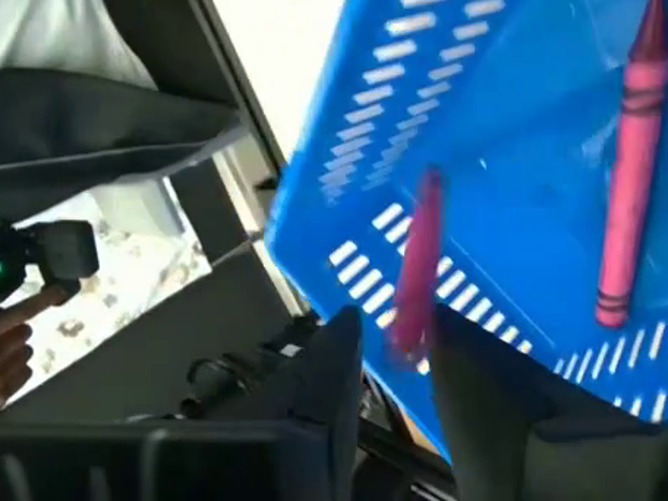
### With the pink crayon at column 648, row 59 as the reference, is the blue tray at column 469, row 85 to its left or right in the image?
left

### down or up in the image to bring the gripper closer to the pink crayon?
up

